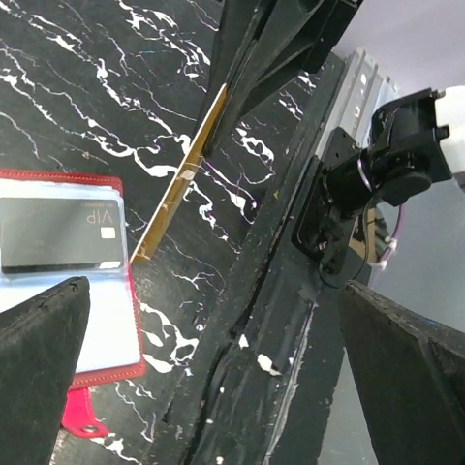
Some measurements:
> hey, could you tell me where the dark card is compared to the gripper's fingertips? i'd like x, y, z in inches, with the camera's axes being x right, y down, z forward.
(-4.4, -0.8, 5.9)
